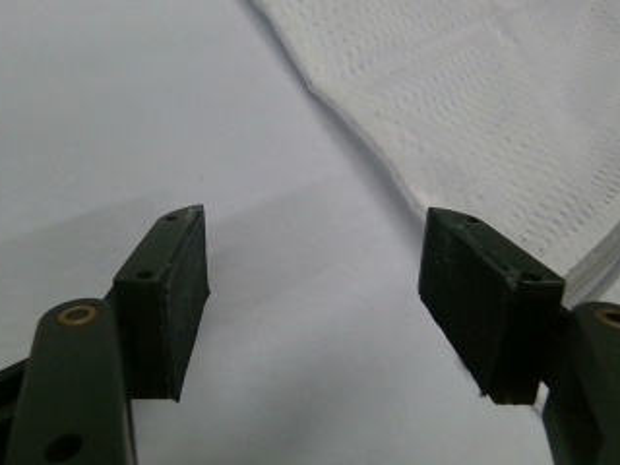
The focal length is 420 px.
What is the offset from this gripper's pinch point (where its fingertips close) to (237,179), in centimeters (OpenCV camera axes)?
(-2.5, -2.0, 2.9)

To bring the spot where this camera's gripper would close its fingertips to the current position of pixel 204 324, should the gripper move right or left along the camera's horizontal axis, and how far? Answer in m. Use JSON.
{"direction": "left", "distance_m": 0.031}

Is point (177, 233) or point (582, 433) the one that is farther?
point (177, 233)

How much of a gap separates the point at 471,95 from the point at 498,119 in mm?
18

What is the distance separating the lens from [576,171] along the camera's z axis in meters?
0.225

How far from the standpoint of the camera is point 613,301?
0.198 metres

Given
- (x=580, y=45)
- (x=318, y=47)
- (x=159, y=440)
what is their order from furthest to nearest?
(x=580, y=45)
(x=318, y=47)
(x=159, y=440)

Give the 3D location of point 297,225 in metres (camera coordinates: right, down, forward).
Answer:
(-0.005, -0.002, 0.144)

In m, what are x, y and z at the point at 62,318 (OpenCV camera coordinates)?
(-0.038, 0.013, 0.062)

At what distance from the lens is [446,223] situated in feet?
0.308

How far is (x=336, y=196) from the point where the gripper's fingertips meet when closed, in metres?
0.047

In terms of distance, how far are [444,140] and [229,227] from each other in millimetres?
110

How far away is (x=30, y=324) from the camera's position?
0.101 m

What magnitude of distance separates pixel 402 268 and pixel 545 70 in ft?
0.575

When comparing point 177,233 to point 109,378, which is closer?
point 109,378

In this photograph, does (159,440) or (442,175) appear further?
(442,175)

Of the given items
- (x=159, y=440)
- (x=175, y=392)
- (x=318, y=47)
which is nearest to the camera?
(x=175, y=392)

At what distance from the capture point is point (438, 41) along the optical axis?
217mm

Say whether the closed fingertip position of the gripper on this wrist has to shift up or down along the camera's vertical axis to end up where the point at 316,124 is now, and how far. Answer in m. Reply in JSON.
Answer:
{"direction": "up", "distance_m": 0.044}

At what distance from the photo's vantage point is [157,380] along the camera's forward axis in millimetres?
71

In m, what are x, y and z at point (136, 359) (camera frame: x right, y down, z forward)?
(-0.030, 0.022, 0.070)

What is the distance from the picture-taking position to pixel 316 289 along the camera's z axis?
138mm

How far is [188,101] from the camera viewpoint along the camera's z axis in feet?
0.475

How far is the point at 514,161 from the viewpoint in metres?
0.206

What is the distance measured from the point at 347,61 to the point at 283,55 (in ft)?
0.099

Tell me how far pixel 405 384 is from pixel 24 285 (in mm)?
117

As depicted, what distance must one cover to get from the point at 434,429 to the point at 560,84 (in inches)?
8.43
